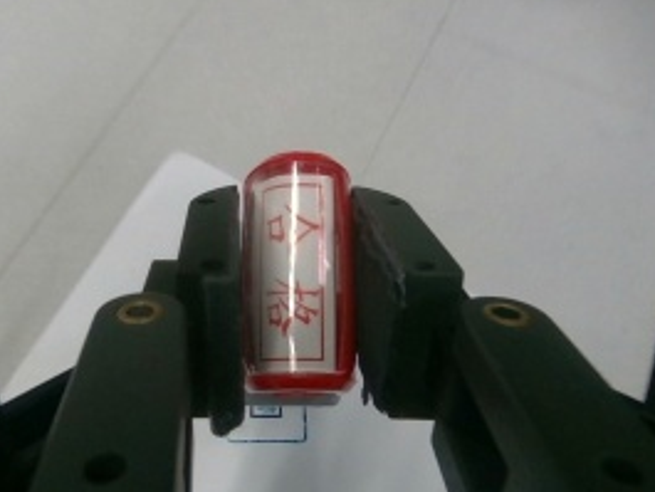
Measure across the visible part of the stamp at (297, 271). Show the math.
Physical span ≈ 4.9 cm
Edge pixels: (295, 151), (301, 396)
Span in the image = sqrt((301 - 295)^2 + (396 - 151)^2) = 245 px
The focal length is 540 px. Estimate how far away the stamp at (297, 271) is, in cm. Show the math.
Depth = focal length * physical span / span in the image = 540 * 4.9 / 245 = 10.8 cm
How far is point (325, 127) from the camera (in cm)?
19.8
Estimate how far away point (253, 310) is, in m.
0.103
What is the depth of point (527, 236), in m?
0.184
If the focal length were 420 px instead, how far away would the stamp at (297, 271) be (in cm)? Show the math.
Depth = focal length * physical span / span in the image = 420 * 4.9 / 245 = 8.4 cm
